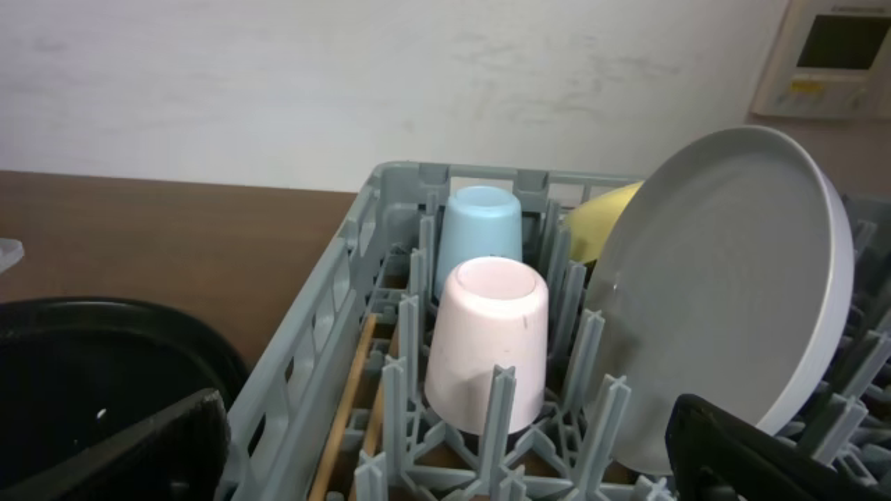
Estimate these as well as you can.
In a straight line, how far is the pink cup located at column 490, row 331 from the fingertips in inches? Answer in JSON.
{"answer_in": 5.5}
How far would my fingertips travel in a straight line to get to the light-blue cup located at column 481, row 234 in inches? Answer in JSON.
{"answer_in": 9.5}
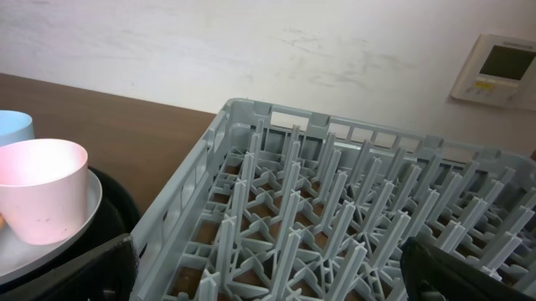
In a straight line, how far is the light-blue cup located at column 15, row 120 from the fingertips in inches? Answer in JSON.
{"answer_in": 13.5}
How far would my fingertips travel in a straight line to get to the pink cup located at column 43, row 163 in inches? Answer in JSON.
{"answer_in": 11.5}
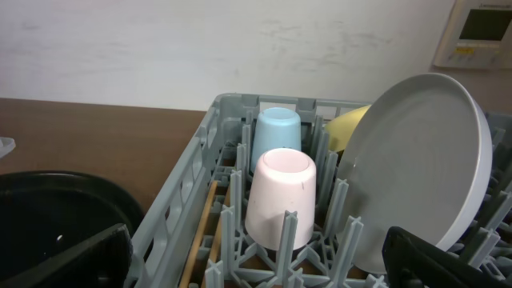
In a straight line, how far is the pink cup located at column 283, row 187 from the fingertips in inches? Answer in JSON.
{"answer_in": 5.4}
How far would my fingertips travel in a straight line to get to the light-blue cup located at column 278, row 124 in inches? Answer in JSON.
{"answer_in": 9.5}
